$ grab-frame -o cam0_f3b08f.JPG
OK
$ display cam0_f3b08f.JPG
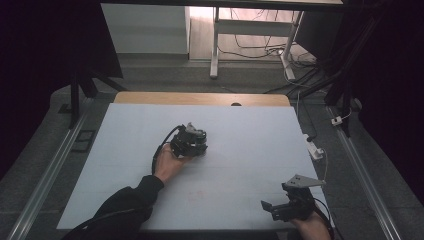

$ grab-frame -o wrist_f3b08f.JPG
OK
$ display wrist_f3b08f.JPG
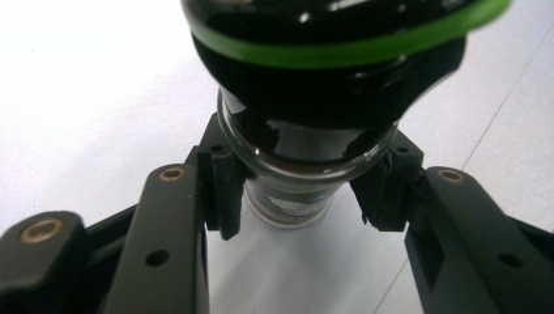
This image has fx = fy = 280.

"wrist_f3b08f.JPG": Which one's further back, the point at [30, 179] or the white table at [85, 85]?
The white table at [85, 85]
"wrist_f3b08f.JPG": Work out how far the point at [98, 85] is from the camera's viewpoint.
15.5 centimetres
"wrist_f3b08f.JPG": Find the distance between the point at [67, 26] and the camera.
17.0 centimetres
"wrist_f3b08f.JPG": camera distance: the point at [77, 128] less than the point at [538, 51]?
Yes
